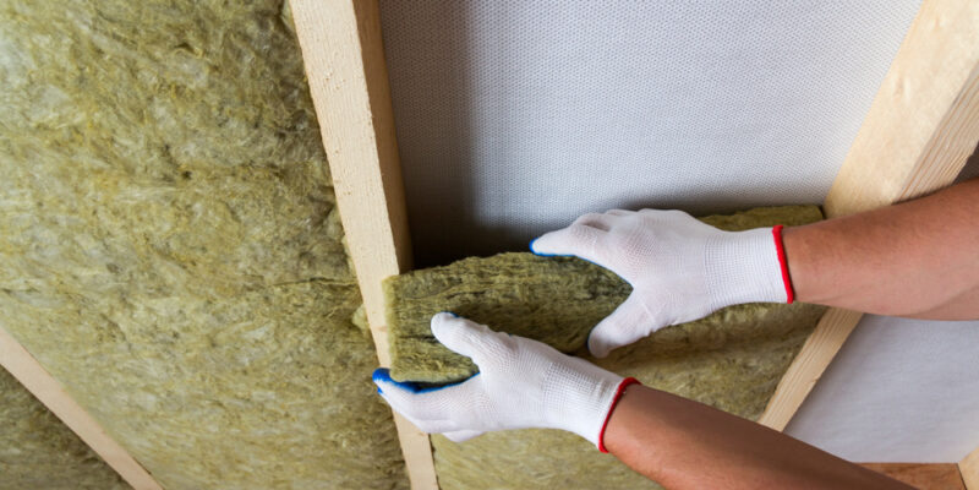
Tell me the actual length of the red glove cuff at (783, 262).
(A) 2.5 cm
(B) 4.1 cm
(C) 10.8 cm
(D) 6.6 cm
-> D
Before I go further, how long is the white glove at (506, 386)?
(A) 33.0 cm
(B) 22.2 cm
-> B
